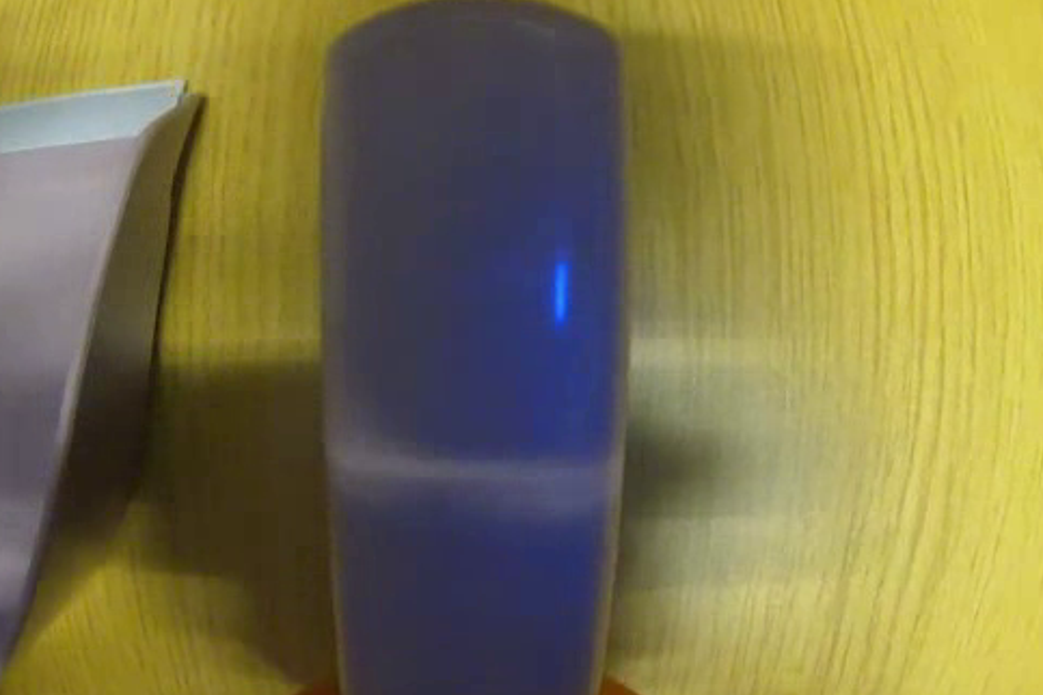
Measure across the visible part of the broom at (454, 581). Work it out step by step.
Physical size ≈ 3.4 cm
Edge pixels: (335, 581), (610, 581)
Apparent size = 610 − 335 = 275 px
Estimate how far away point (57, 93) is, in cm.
11.4
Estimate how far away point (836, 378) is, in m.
0.117
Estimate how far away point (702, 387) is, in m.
0.120
